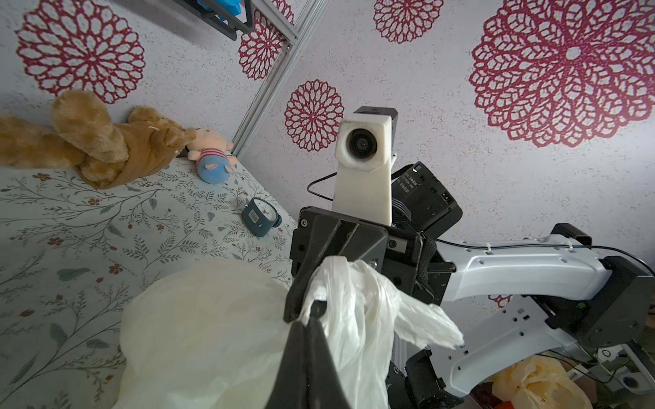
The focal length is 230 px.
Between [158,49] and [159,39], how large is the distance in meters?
0.02

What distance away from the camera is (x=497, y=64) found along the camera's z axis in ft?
1.85

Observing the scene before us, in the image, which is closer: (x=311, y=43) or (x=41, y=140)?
(x=41, y=140)

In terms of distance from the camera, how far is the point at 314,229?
0.16 m

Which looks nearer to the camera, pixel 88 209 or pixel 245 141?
pixel 88 209

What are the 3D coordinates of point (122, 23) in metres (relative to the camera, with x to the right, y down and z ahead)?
(-0.312, -0.280, 0.379)

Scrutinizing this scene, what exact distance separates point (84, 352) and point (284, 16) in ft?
2.51

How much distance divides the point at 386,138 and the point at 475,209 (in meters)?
0.64

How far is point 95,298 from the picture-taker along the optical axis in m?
0.30

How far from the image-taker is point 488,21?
1.828 feet

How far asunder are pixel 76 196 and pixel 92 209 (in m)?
0.03

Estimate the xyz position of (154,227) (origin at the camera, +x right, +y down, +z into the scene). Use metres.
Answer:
(-0.289, 0.043, 0.424)

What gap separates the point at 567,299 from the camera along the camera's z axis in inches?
11.32

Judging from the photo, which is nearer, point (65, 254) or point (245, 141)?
point (65, 254)

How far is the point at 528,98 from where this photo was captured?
556mm

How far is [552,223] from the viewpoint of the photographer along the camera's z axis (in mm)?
581

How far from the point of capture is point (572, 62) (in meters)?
0.52
